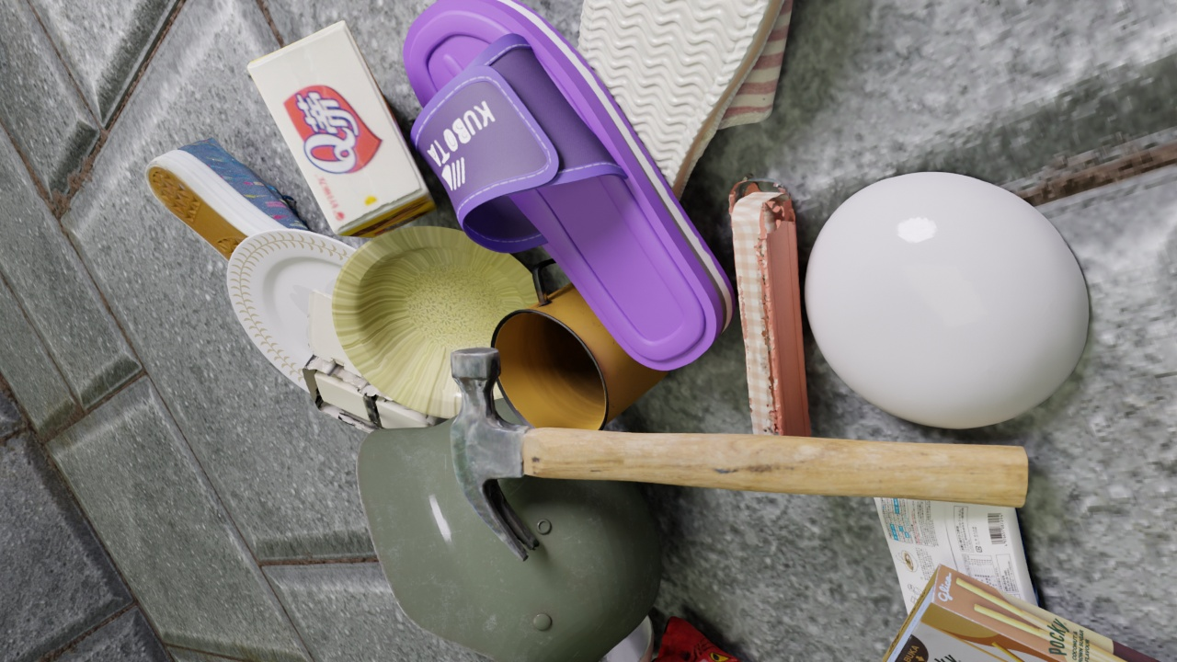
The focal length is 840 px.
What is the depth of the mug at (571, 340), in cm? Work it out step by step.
Opposite edges: (532, 269), (651, 389)
Physical span ≈ 11.8 cm
Span in pixels = √((651 − 532)² + (389 − 269)²) = 169 px
Distance = focal length × physical span ÷ span in pixels = 840 × 11.8 ÷ 169 = 58.7 cm
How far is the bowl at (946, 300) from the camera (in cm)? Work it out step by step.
Opposite edges: (805, 302), (1090, 302)
Physical span ≈ 15.2 cm
Span in pixels = 1090 − 805 = 285 px
Distance = focal length × physical span ÷ span in pixels = 840 × 15.2 ÷ 285 = 44.8 cm
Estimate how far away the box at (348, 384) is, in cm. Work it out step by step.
Opposite edges: (310, 293), (430, 426)
Physical span ≈ 16.7 cm
Span in pixels = √((430 − 310)² + (426 − 293)²) = 179 px
Distance = focal length × physical span ÷ span in pixels = 840 × 16.7 ÷ 179 = 78.4 cm
